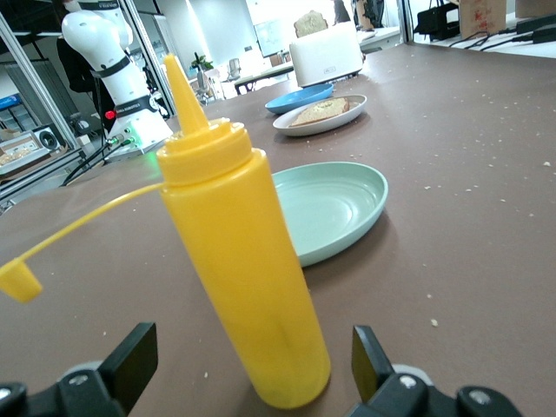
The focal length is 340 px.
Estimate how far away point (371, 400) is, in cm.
9.3
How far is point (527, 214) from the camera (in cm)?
26.4
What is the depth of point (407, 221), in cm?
30.5
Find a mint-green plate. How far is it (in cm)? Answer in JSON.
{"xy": [333, 201], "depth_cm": 36.9}
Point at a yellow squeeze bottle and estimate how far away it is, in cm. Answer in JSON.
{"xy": [219, 191], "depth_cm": 12.4}
